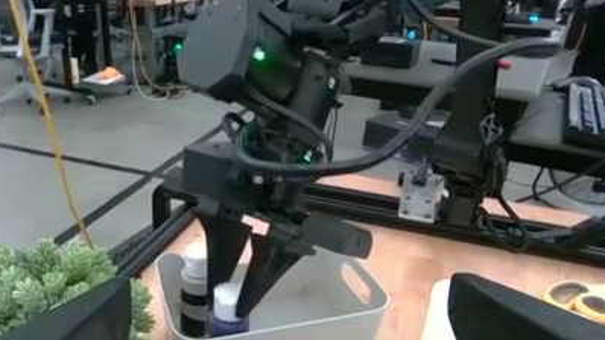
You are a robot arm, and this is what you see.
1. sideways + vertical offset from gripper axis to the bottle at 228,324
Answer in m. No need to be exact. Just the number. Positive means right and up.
[-0.02, -0.17]
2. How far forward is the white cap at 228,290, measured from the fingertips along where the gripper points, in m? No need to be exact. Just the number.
0.26
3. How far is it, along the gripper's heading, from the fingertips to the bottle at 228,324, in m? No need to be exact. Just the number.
0.25
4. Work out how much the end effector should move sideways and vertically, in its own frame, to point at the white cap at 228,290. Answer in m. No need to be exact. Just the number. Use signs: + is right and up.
[-0.02, -0.15]
